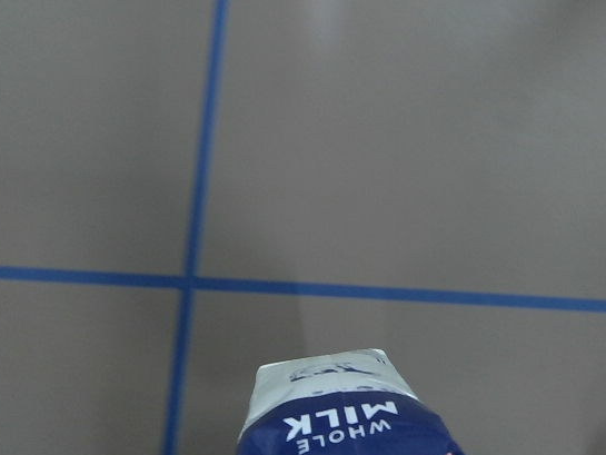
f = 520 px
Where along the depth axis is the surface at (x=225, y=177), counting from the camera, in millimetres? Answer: 408 millimetres
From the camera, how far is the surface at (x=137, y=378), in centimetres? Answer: 38.3 centimetres
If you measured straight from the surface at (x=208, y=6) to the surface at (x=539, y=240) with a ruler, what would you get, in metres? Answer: 0.327 metres
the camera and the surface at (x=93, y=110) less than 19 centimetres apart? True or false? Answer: false
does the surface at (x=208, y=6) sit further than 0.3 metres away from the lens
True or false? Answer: true
